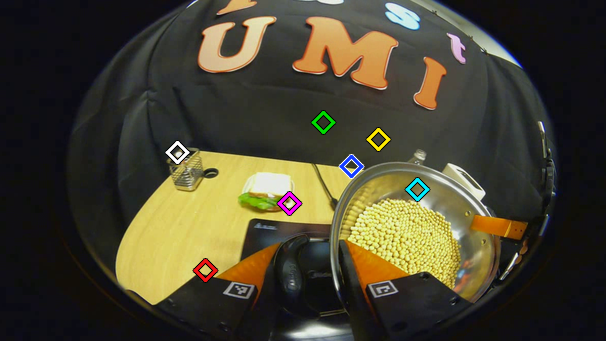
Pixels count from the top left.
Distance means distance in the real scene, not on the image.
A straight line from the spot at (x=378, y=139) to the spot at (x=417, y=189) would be 47.5 cm long.
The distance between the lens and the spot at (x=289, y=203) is 40.8 cm.
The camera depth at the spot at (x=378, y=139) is 64.3 cm.
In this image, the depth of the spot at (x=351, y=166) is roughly 71.5 cm.
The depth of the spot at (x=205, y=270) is 21.9 cm.
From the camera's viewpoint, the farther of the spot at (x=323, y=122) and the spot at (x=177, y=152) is the spot at (x=323, y=122).
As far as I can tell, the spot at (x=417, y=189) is 22.5 cm from the camera.
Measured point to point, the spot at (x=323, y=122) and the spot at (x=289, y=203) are 37.3 cm apart.
